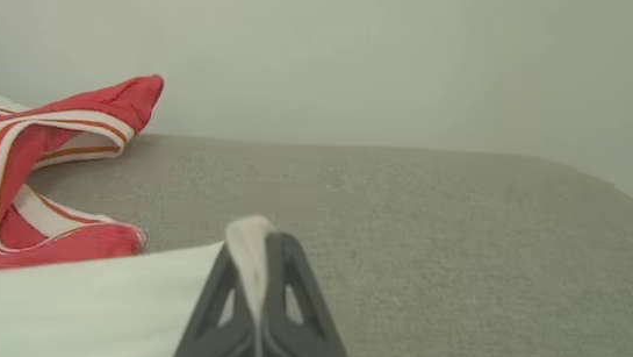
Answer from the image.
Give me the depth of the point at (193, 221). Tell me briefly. Maybe 29.9 cm.
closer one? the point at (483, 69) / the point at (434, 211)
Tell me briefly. The point at (434, 211) is in front.
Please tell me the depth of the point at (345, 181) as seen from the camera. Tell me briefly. Maybe 37.9 cm.
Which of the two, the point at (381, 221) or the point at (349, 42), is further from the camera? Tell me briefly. the point at (349, 42)
